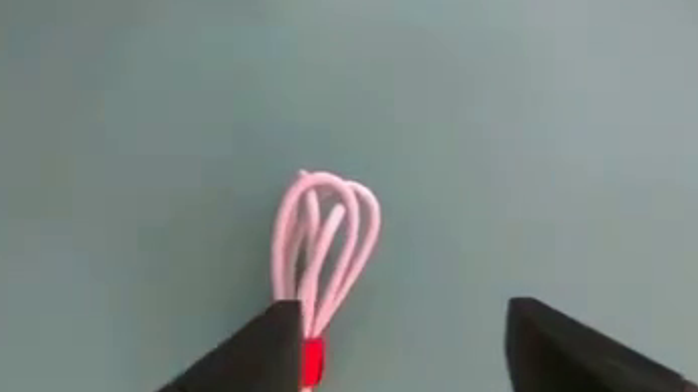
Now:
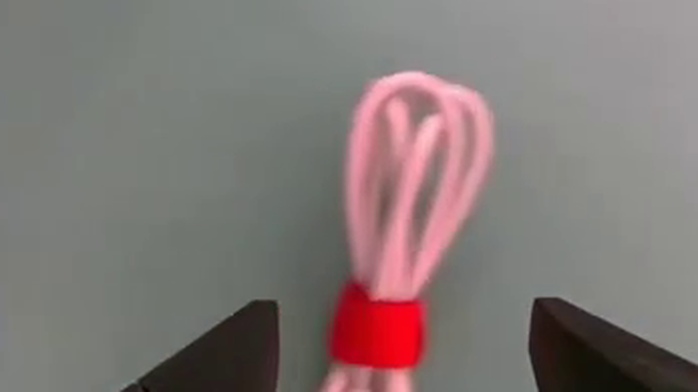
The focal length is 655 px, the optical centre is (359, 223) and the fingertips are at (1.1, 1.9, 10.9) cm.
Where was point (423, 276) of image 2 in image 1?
[322, 320]
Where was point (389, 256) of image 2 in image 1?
[304, 302]
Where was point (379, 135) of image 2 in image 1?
[298, 217]
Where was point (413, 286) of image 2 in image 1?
[315, 327]
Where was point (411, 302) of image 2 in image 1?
[313, 339]
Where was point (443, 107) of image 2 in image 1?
[347, 198]
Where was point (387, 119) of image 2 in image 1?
[305, 206]
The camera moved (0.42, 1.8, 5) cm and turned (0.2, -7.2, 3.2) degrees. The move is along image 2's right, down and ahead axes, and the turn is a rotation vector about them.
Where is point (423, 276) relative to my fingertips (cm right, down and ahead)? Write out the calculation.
In image 1: (322, 320)
Lens distortion: small
Corrected for the turn = (322, 320) rotated by (-0.2, 7.2, -3.2) degrees = (410, 322)
Disparity in y = 322 - 276 = 46 px
Pixels from centre = 322 - 223 = 99 px
Depth = (focal length · move down - pixels from centre · move ahead) / disparity = (655 · 1.8 - 99 · 5) / 46 = (1179 - 495) / 46 = 684 / 46 = 14.9 cm
Right of the camera = (x - centre x) · depth / focal length = (423 - 359) · 14.9 / 655 = 1.5 cm
Down from the camera = (y - centre y) · depth / focal length = (276 - 223) · 14.9 / 655 = 1.2 cm
From the fingertips = (right, down, depth) - fingertips = (1.5, 1.2, 14.9) - (1.1, 1.9, 10.9) = (0.4, -0.7, 4.0) cm
Between the fingers? no
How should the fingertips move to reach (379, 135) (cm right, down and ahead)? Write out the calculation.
In image 1: (298, 217)
Lens distortion: small
Corrected for the turn = (298, 217) rotated by (-0.2, 7.2, -3.2) degrees = (380, 220)
Disparity in y = 220 - 135 = 85 px
Pixels from centre = 220 - 223 = -3 px
Depth = (focal length · move down - pixels from centre · move ahead) / disparity = (655 · 1.8 - (-3) · 5) / 85 = (1179 - (-15)) / 85 = 1194 / 85 = 14.0 cm
Right of the camera = (x - centre x) · depth / focal length = (379 - 359) · 14.0 / 655 = 0.4 cm
Down from the camera = (y - centre y) · depth / focal length = (135 - 223) · 14.0 / 655 = -1.9 cm
From the fingertips = (right, down, depth) - fingertips = (0.4, -1.9, 14.0) - (1.1, 1.9, 10.9) = (-0.7, -3.8, 3.1) cm
Between the fingers? no
